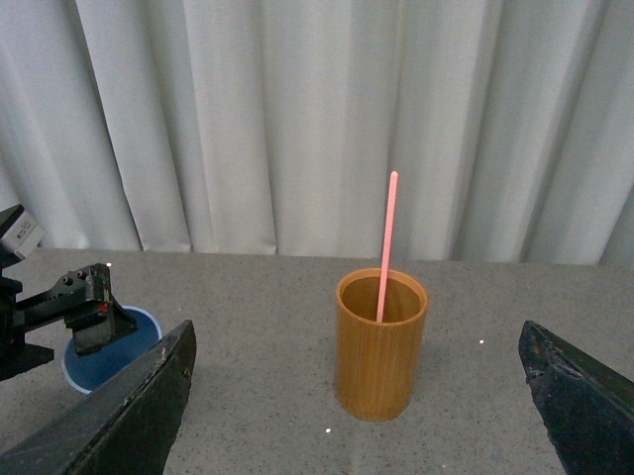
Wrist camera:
### Report the distance the blue cup lies ahead of the fingertips along the gripper's heading. (in centimeters)
Approx. 14.8 centimetres.

### Check whether the salmon-pink chopstick lies right of the TCP.
Yes.

### Lining up with the blue cup — what's the left/right and up/down move for the gripper? (in centimeters)
Left: 20.2 centimetres, then down: 19.1 centimetres.

### remaining TCP advance to the salmon-pink chopstick? (in centimeters)
Approx. 23.9 centimetres.

